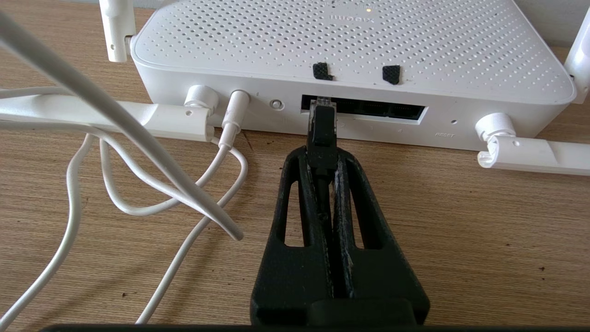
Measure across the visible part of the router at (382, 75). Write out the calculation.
True size ≈ 18.8 cm
Endpoints: (140, 75), (570, 75)
Size in the image = 570 − 140 = 430 px
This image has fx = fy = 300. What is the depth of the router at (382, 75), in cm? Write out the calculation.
Depth = focal length × true size ÷ size in the image = 300 × 18.8 ÷ 430 = 13.1 cm
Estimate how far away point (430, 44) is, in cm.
13.8
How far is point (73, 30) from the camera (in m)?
0.187
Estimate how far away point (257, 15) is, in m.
0.143
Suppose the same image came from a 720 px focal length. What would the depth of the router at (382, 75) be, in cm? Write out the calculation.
Depth = focal length × true size ÷ size in the image = 720 × 18.8 ÷ 430 = 31.5 cm
